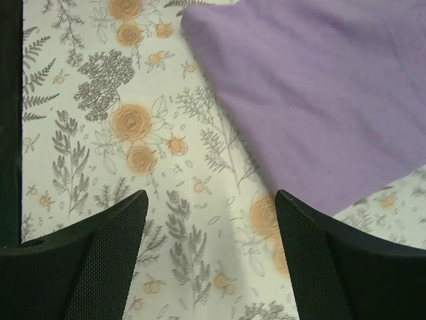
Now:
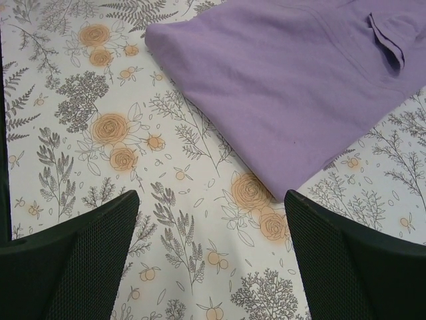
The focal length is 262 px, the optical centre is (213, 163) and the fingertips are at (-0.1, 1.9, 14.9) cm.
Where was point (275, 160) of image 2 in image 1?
[304, 188]
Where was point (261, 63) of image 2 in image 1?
[308, 70]
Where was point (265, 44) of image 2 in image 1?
[317, 47]
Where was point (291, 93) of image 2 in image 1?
[336, 114]
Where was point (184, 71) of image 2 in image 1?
[220, 68]
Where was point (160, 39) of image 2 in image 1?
[199, 26]
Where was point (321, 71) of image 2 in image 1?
[376, 89]
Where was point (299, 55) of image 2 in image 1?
[354, 67]
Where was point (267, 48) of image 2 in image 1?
[319, 52]
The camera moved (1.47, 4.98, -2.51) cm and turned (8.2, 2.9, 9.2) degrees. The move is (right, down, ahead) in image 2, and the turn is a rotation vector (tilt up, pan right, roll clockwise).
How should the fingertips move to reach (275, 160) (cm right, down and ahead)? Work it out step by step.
Same point in image 1: (304, 188)
Lens distortion: small
Corrected for the turn = (304, 188) rotated by (-8.2, -2.9, -9.2) degrees = (297, 212)
Parallax in y = 212 - 160 = 52 px
Pixels from centre = 212 - 163 = 49 px
Depth = (focal length · move down - pixels from centre · move ahead) / parallax = (262 · 4.98 - 49 · (-2.51)) / 52 = (1304.76 - (-122.99)) / 52 = 1427.75 / 52 = 27.5 cm
Right of the camera = (x - centre x) · depth / focal length = (275 - 213) · 27.5 / 262 = 6.5 cm
Down from the camera = (y - centre y) · depth / focal length = (160 - 163) · 27.5 / 262 = -0.3 cm
From the fingertips = (right, down, depth) - fingertips = (6.5, -0.3, 27.5) - (-0.1, 1.9, 14.9) = (6.6, -2.2, 12.6) cm
Between the fingers? no
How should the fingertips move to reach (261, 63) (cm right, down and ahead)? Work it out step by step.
Same point in image 1: (308, 70)
Lens distortion: small
Corrected for the turn = (308, 70) rotated by (-8.2, -2.9, -9.2) degrees = (277, 99)
Parallax in y = 99 - 63 = 36 px
Pixels from centre = 99 - 163 = -64 px
Depth = (focal length · move down - pixels from centre · move ahead) / parallax = (262 · 4.98 - (-64) · (-2.51)) / 36 = (1304.76 - 160.64) / 36 = 1144.12 / 36 = 31.8 cm
Right of the camera = (x - centre x) · depth / focal length = (261 - 213) · 31.8 / 262 = 5.8 cm
Down from the camera = (y - centre y) · depth / focal length = (63 - 163) · 31.8 / 262 = -12.1 cm
From the fingertips = (right, down, depth) - fingertips = (5.8, -12.1, 31.8) - (-0.1, 1.9, 14.9) = (5.9, -14.0, 16.9) cm
Between the fingers? no
